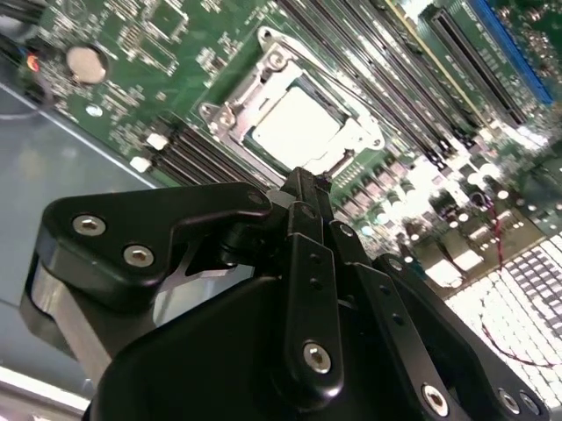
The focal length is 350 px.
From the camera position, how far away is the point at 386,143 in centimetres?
22.4

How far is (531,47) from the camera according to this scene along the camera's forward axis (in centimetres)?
18.2

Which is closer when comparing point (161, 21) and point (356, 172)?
point (161, 21)

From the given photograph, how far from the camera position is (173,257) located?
95mm

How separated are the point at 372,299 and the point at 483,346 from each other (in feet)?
0.114

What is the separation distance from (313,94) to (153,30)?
0.312 feet

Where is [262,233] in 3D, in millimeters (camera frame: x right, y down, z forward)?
(-6, 8, 111)

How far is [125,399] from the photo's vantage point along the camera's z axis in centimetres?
5.0

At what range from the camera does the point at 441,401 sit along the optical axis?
0.216 ft

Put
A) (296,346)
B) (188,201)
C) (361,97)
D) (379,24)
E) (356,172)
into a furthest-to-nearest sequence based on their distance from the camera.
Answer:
(356,172) > (361,97) > (379,24) > (188,201) > (296,346)

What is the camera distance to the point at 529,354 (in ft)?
0.639

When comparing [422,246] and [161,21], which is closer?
[161,21]

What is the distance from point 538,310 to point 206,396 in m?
0.223

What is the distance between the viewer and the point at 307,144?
8.53 inches

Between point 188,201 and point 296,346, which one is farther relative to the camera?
point 188,201

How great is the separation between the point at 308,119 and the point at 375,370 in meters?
0.160

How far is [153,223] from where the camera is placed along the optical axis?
8.0cm

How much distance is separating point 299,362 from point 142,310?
0.034 meters

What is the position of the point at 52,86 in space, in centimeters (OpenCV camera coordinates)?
(-13.6, -7.3, 20.5)

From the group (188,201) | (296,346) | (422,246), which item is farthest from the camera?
(422,246)

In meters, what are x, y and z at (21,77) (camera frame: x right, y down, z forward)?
(-0.152, -0.077, 0.202)

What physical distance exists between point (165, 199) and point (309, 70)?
5.48 inches

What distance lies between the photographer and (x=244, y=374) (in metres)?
0.062
